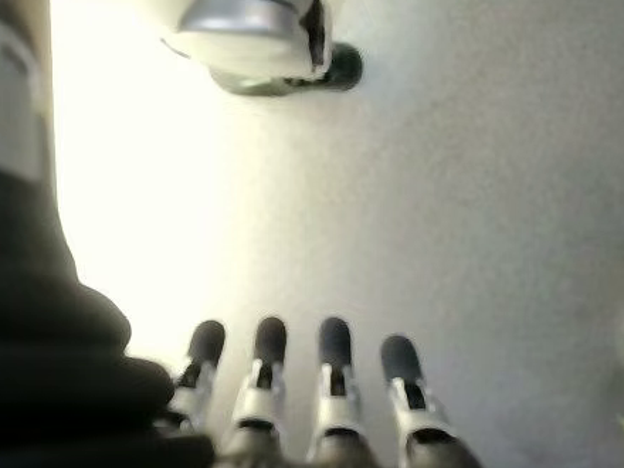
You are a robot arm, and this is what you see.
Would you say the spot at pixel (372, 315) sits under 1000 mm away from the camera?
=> yes
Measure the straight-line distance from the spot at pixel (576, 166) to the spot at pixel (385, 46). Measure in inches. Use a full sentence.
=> Taking depth into account, the spot at pixel (576, 166) and the spot at pixel (385, 46) are 10.7 in apart.
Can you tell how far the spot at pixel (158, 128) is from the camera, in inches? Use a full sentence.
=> Measured from the camera, the spot at pixel (158, 128) is 21.1 in away.
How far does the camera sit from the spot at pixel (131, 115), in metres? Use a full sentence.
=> The distance between the lens and the spot at pixel (131, 115) is 0.528 m.
